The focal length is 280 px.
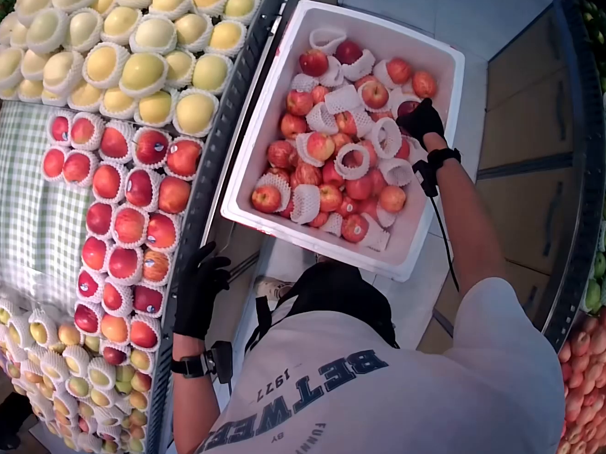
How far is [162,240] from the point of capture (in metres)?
0.537

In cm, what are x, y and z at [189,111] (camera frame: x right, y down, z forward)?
(-22.0, -23.1, 49.7)

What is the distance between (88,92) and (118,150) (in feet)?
0.496

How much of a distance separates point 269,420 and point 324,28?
0.867 meters

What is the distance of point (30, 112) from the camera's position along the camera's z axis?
0.443 metres

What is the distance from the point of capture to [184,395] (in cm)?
37.3

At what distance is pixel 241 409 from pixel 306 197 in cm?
51.7

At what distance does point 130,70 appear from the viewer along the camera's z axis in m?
0.391

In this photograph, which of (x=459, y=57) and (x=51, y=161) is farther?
(x=459, y=57)

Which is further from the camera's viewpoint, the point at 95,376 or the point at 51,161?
the point at 95,376

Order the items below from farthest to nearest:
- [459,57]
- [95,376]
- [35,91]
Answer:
[459,57] → [95,376] → [35,91]

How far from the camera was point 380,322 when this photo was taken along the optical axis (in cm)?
54.5

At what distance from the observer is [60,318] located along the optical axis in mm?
545

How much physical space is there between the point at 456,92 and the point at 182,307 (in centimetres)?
75.6

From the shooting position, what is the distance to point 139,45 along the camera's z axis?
0.400 metres

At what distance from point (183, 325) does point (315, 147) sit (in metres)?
0.511

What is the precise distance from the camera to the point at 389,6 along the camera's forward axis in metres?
1.324

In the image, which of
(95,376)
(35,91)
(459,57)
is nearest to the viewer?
(35,91)

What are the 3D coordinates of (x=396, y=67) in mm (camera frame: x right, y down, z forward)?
(275, -442, 675)

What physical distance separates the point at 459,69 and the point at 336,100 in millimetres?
349

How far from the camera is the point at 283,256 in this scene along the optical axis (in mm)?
1536

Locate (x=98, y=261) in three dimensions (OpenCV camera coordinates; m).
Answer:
(-0.460, 0.082, 0.519)
